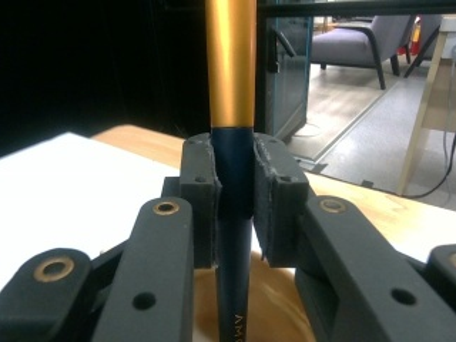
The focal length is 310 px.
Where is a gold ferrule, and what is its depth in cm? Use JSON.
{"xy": [225, 89], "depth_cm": 8.0}
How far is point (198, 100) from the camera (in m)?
1.29
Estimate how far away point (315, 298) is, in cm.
6.8
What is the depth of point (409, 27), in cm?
322.3
